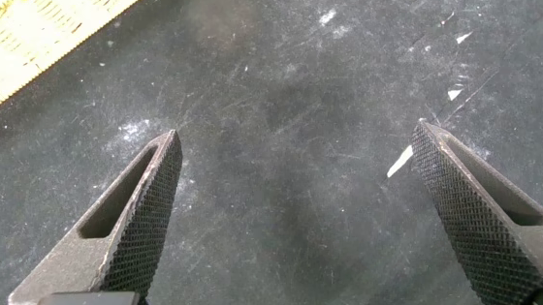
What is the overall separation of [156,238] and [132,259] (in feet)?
0.049

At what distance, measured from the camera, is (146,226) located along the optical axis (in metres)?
0.085

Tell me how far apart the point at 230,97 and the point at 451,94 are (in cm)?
16.5

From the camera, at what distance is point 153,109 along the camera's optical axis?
0.230 m

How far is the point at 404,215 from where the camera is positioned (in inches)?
8.66

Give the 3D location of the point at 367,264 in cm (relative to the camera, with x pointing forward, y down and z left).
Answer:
(21.5, 7.7, -6.6)

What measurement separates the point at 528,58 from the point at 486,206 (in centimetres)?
22.9

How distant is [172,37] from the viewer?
0.775 ft

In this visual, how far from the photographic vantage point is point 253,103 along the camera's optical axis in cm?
22.9

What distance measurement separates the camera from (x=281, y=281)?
0.212 metres

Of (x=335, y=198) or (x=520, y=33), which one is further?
(x=520, y=33)

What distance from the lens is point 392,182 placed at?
0.731 feet

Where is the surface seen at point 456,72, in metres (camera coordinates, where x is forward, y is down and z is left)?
(0.235, -0.061, -0.140)

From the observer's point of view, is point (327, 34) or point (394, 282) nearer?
point (394, 282)

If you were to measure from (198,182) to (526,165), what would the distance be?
238mm

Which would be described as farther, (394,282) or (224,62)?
(224,62)

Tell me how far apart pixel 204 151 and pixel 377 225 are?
13.3 cm

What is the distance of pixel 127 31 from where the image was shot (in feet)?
0.778

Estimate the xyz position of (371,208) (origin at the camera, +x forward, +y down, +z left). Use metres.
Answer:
(0.220, 0.039, -0.070)

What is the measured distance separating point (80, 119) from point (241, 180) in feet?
0.419

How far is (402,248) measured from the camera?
8.54 inches
